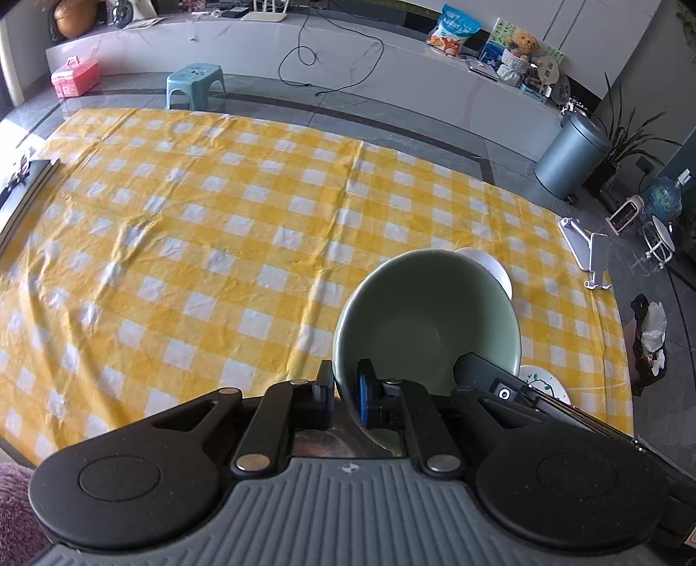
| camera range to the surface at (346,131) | 46 inches. |
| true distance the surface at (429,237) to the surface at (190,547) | 17 inches. |
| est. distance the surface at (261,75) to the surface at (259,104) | 10 inches. |
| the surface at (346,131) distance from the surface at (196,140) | 34 inches. |
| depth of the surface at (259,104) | 46 inches. |
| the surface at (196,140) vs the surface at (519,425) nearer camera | The surface at (519,425). |
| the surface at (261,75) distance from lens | 50 inches. |
